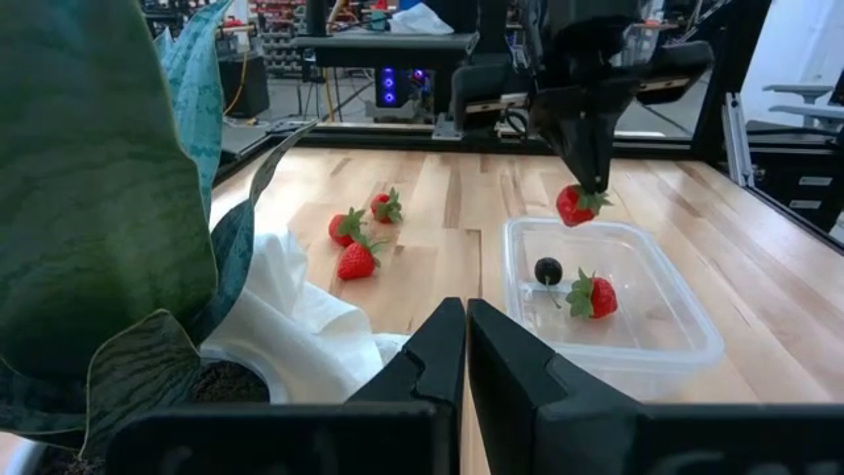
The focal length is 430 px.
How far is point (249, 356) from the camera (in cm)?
19.4
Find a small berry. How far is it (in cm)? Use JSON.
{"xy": [547, 269], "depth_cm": 39.1}
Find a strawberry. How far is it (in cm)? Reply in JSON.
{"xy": [592, 296], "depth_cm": 35.0}
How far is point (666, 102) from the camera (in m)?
0.325
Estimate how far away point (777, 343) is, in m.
0.339
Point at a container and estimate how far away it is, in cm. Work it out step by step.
Position in the image: (690, 339)
Opposite edges: (505, 291), (700, 305)
Size in pixels = sqrt((700 - 505)^2 + (305 - 291)^2) = 196 px
Real size: about 13.2 cm
Depth = focal length * real size / size in pixels = 430 * 13.2 / 196 = 29.0 cm
